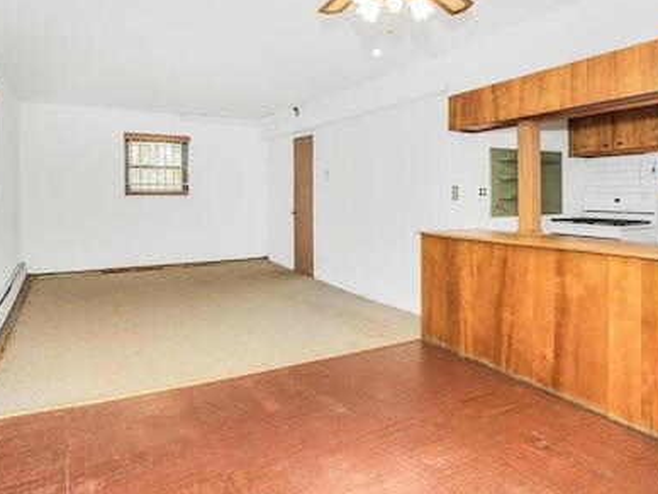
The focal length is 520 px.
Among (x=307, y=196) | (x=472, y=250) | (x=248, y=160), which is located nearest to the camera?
(x=472, y=250)

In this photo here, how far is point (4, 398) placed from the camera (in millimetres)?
3694

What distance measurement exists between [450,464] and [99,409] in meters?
2.11

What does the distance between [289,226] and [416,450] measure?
6.44 m

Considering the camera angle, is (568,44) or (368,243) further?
(368,243)

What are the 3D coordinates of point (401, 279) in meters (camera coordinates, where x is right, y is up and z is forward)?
(0.81, -0.34, 5.70)

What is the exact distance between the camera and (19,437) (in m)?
3.13

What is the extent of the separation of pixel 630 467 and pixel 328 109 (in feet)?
18.3

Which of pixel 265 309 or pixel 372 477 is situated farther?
pixel 265 309

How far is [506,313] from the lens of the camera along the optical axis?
11.7 ft

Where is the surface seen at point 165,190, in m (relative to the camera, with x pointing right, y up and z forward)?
(-2.63, 0.97, 9.12)

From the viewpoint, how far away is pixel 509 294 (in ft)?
11.6

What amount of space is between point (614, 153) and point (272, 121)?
5.58 m

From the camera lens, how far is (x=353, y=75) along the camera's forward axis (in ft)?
18.7

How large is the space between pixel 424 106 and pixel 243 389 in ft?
10.6

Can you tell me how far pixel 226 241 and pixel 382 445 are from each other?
727 centimetres

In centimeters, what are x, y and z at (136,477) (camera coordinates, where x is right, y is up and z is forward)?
(-84, -102, 264)

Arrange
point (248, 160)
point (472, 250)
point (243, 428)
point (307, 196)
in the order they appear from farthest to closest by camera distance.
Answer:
1. point (248, 160)
2. point (307, 196)
3. point (472, 250)
4. point (243, 428)

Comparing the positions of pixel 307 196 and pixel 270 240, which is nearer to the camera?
pixel 307 196

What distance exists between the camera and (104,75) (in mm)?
6319

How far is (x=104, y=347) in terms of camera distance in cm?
477

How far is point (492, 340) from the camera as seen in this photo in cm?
371

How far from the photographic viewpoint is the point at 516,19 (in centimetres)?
380
